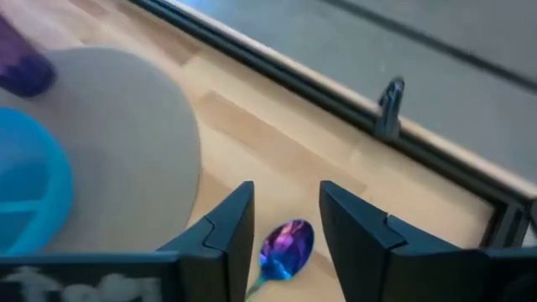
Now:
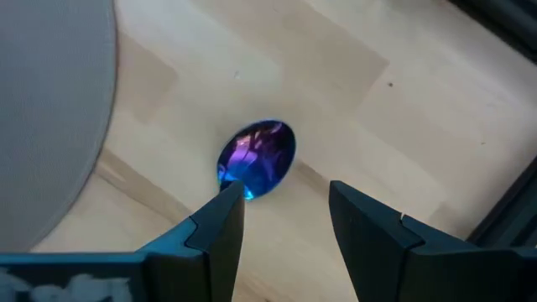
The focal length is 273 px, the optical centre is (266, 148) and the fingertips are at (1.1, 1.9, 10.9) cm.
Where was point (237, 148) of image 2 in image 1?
[281, 234]
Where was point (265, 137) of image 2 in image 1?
[295, 228]
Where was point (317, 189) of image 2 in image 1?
[331, 274]
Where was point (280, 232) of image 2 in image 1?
out of view
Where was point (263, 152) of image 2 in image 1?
[296, 237]
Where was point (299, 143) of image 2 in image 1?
[315, 233]
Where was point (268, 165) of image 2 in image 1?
[300, 245]
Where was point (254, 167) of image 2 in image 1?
[291, 248]
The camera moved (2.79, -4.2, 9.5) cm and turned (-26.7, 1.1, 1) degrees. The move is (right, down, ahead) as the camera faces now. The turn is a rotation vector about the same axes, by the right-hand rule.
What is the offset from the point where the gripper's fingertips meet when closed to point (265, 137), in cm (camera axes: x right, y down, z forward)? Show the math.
Same point in image 1: (295, 228)
Lens distortion: small
With the camera's turn undone = (295, 228) rotated by (26.7, -1.1, -1) degrees = (289, 98)
Disparity in y = 98 − 137 = -39 px
Pixels from centre = 98 − 148 = -50 px
Depth = (focal length × move down − pixels from centre × move ahead) ÷ disparity = (273 × (-4.2) − (-50) × 9.5) ÷ (-39) = (-1146.6 − (-475)) ÷ (-39) = -671.6 ÷ (-39) = 17.2 cm
Right of the camera = (x − centre x) × depth ÷ focal length = (265 − 266) × 17.2 ÷ 273 = -0.1 cm
Down from the camera = (y − centre y) × depth ÷ focal length = (137 − 148) × 17.2 ÷ 273 = -0.7 cm
From the fingertips = (right, down, depth) − fingertips = (-0.1, -0.7, 17.2) − (1.1, 1.9, 10.9) = (-1.2, -2.6, 6.3) cm
Would closing now pinch that exact spot? no
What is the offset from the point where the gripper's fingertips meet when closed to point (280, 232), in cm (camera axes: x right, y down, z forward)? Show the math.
Same point in image 1: out of view, so can't triangulate
Estimated depth ≈ 19.4 cm
Right of the camera = (x − centre x) × depth ÷ focal length = (280 − 266) × 19.4 ÷ 273 = 1.0 cm
Down from the camera = (y − centre y) × depth ÷ focal length = (232 − 148) × 19.4 ÷ 273 = 6.0 cm
From the fingertips = (right, down, depth) − fingertips = (1.0, 6.0, 19.4) − (1.1, 1.9, 10.9) = (-0.1, 4.1, 8.5) cm
Would closing now pinch that exact spot? no
